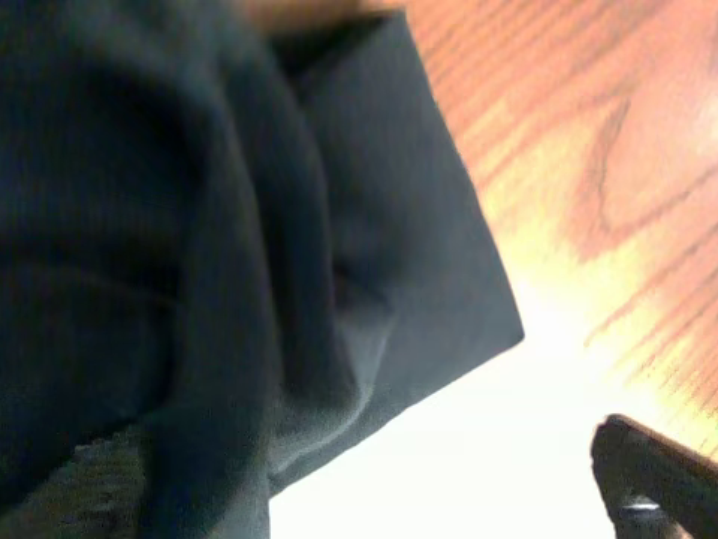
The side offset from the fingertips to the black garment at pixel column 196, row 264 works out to 5.0 centimeters to the left.
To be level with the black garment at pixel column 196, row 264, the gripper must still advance 5.6 centimeters.
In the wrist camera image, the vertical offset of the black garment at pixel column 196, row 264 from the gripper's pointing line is 1.2 centimeters up.
